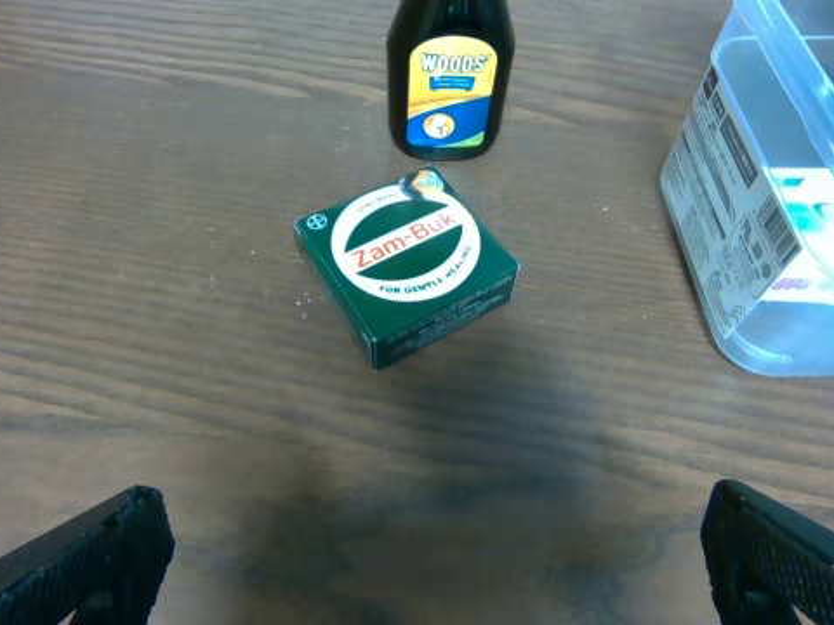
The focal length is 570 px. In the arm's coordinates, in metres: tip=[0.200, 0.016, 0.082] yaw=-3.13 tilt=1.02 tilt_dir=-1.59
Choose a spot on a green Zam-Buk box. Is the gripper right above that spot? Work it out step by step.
Green Zam-Buk box: pixel (416, 268)
Spot straight below the gripper: (405, 584)
Error right in the picture ~ 0.001 m
Error up in the picture ~ 0.103 m
Picture right, in the arm's axes = (cos(yaw), sin(yaw)) = (cos(-3.13), sin(-3.13)) = (-1.000, -0.012)
Picture up, in the arm's axes = (-sin(yaw), cos(yaw)) = (0.012, -1.000)
Move = error right * picture right + error up * picture up = 0.001 * (-1.000, -0.012) + 0.103 * (0.012, -1.000) = (0.000, -0.103) m
Goal = tip + move = (0.200, 0.016) + (0.000, -0.103) = (0.200, -0.087) m
Length of the move = sqrt(0.000**2 + (-0.103)**2) = 0.103 m
Lined up (within 0.02 m)? 0.103 >= 0.02, so no
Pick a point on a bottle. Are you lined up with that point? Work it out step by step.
Bottle: pixel (450, 37)
Spot straight below the gripper: (405, 584)
Error right in the picture ~ 0.012 m
Error up in the picture ~ 0.185 m
Picture right, in the arm's axes = (cos(yaw), sin(yaw)) = (cos(-3.13), sin(-3.13)) = (-1.000, -0.012)
Picture up, in the arm's axes = (-sin(yaw), cos(yaw)) = (0.012, -1.000)
Move = error right * picture right + error up * picture up = 0.012 * (-1.000, -0.012) + 0.185 * (0.012, -1.000) = (-0.010, -0.185) m
Goal = tip + move = (0.200, 0.016) + (-0.010, -0.185) = (0.190, -0.169) m
Length of the move = sqrt((-0.010)**2 + (-0.185)**2) = 0.185 m
Lined up (within 0.02 m)? 0.185 >= 0.02, so no
